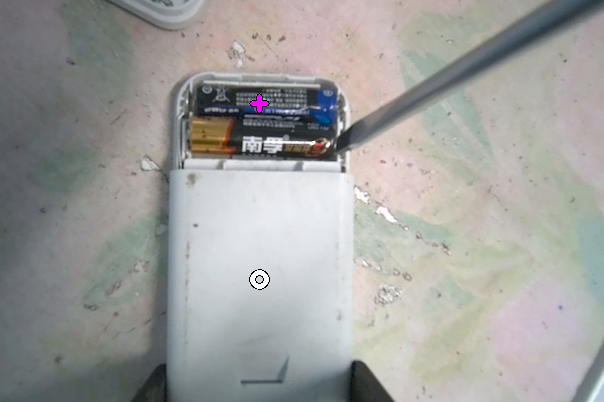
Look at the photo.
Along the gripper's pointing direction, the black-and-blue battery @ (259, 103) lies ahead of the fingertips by 3cm.
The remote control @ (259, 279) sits 3cm from the gripper's fingertips.
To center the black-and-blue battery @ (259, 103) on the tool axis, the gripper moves 0cm to the right and 7cm up.
